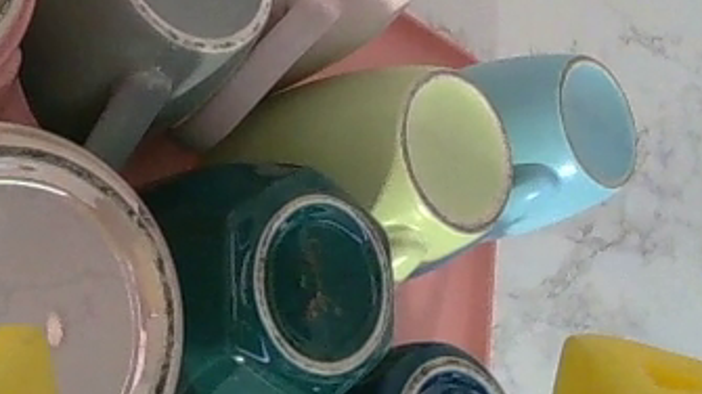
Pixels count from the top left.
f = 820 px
Query: Looking at this image, which object is farther from the gripper's fingertips: the lime green mug near (397, 154) or the teal mug near (290, 292)?
Result: The lime green mug
Query: The pink tray near (476, 294) stays put; to reach it, must the lime green mug near (397, 154) move farther from the camera or closer to it?
Result: Farther
Query: I need the lime green mug near (397, 154) at the light blue mug near (564, 133). Do I move it left or right in the picture?
Result: Right
Query: Which way along the image's horizontal axis does the teal mug near (290, 292) need to go to meet the pink tray near (476, 294)? Reply with left or right.
Result: Right
Query: Looking at the light blue mug near (564, 133), would the teal mug near (290, 292) have to come closer to the camera or go farther from it to end up there?
Result: Farther
